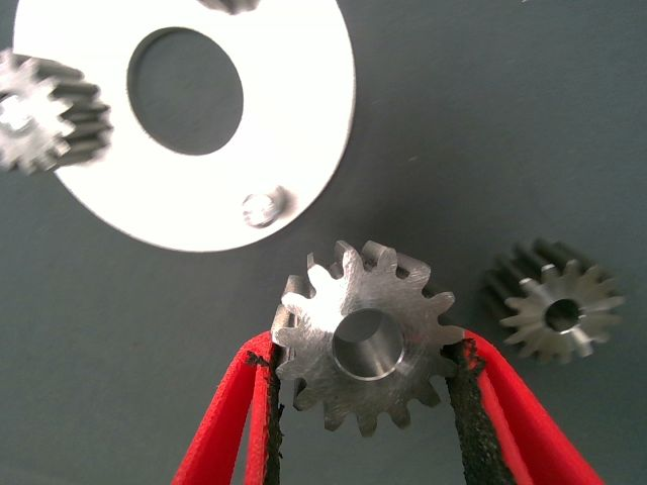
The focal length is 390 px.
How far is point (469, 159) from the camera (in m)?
0.170
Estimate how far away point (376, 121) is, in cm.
16.4
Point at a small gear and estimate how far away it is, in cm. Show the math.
Pixel: (556, 297)
Edges: (532, 247), (580, 356)
Apparent span = √((580 - 532)² + (356 - 247)²) = 119 px
Actual span ≈ 5.2 cm
Depth = focal length × actual span / apparent span = 390 × 5.2 / 119 = 17.0 cm
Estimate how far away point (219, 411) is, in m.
0.069
